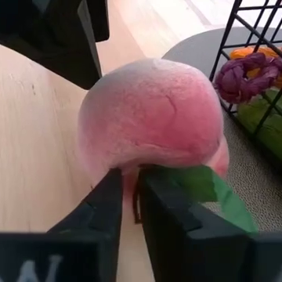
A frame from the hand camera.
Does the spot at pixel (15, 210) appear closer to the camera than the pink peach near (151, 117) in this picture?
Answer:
no
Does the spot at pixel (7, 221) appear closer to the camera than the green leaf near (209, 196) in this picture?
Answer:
no
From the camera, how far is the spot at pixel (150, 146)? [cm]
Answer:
Approximately 9.0 centimeters.
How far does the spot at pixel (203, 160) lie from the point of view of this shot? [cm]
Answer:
Roughly 9.5 centimeters from the viewpoint.
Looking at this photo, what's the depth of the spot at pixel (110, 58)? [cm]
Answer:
Close to 22.9 centimeters.
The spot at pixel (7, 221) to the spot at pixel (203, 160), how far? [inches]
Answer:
Around 4.0 inches.
